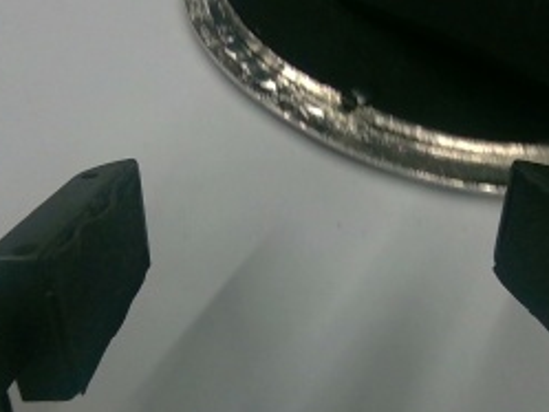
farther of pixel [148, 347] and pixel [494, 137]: pixel [494, 137]
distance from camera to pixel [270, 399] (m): 0.112
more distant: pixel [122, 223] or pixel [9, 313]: pixel [122, 223]
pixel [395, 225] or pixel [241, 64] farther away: pixel [241, 64]
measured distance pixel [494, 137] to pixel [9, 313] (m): 0.135
